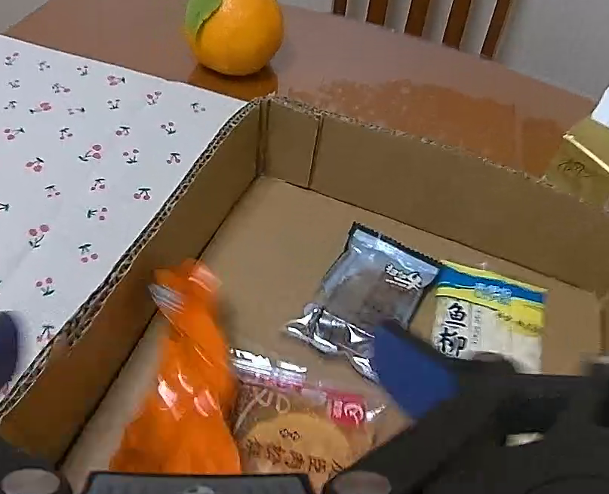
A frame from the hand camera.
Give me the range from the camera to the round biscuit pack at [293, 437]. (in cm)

22.3 cm

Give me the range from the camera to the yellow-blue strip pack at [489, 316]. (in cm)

29.2 cm

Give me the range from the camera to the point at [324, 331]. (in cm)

27.1 cm

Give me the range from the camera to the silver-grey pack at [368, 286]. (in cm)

28.8 cm

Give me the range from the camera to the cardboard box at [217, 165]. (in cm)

28.2 cm

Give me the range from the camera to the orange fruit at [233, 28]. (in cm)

39.8 cm

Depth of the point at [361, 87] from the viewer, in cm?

45.6 cm

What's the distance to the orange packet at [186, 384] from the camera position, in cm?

22.4 cm

